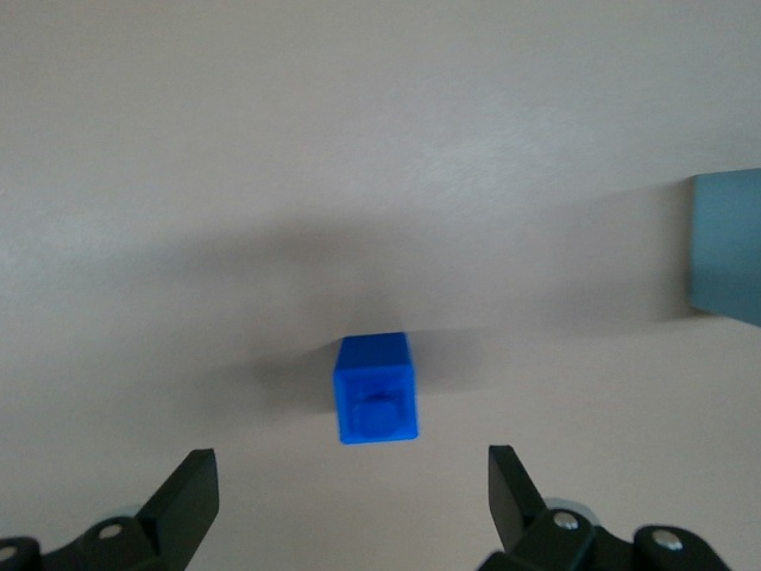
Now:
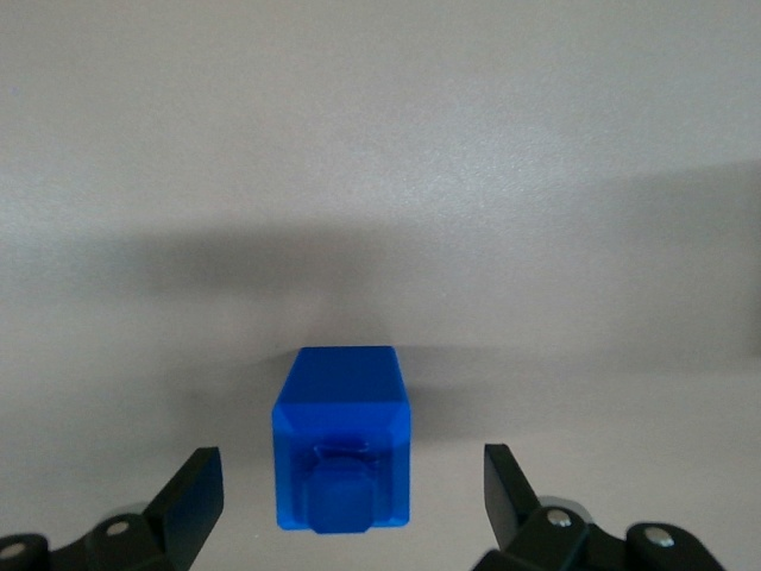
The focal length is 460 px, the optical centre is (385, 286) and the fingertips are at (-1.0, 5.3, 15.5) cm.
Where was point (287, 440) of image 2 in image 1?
[343, 391]
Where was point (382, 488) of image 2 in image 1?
[399, 412]
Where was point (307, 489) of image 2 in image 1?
[357, 416]
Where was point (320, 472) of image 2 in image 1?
[364, 405]
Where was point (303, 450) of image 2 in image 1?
[353, 395]
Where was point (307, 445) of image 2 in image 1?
[355, 392]
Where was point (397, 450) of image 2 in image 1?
[407, 391]
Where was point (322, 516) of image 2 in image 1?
[366, 429]
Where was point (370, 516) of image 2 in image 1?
[393, 428]
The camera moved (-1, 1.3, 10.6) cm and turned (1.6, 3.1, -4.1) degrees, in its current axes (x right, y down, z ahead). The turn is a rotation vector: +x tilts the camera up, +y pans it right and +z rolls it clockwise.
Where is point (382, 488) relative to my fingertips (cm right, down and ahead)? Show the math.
Match in image 1: (399, 412)
Lens distortion: small
With the camera's turn undone = (399, 412) rotated by (-1.6, -3.1, 4.1) degrees = (365, 426)
Disparity in y = 426 - 488 = -62 px
Pixels from centre = 426 - 286 = 140 px
Depth = (focal length * move down - pixels from centre * move ahead) / disparity = (460 * 1.3 - 140 * 10.6) / (-62) = (598 - 1484) / (-62) = -886 / (-62) = 14.3 cm
Right of the camera = (x - centre x) * depth / focal length = (382 - 385) * 14.3 / 460 = -0.1 cm
Down from the camera = (y - centre y) * depth / focal length = (488 - 286) * 14.3 / 460 = 6.3 cm
Offset = (right, down, depth) - fingertips = (-0.1, 6.3, 14.3) - (-1.0, 5.3, 15.5) = (0.9, 1.0, -1.2) cm
Between the fingers? yes
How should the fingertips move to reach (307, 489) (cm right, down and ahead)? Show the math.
Match in image 1: (357, 416)
Lens distortion: small
With the camera's turn undone = (357, 416) rotated by (-1.6, -3.1, 4.1) degrees = (322, 427)
Disparity in y = 427 - 489 = -62 px
Pixels from centre = 427 - 286 = 141 px
Depth = (focal length * move down - pixels from centre * move ahead) / disparity = (460 * 1.3 - 141 * 10.6) / (-62) = (598 - 1494.6) / (-62) = -896.6 / (-62) = 14.5 cm
Right of the camera = (x - centre x) * depth / focal length = (307 - 385) * 14.5 / 460 = -2.5 cm
Down from the camera = (y - centre y) * depth / focal length = (489 - 286) * 14.5 / 460 = 6.4 cm
Offset = (right, down, depth) - fingertips = (-2.5, 6.4, 14.5) - (-1.0, 5.3, 15.5) = (-1.5, 1.1, -1.0) cm
Between the fingers? yes
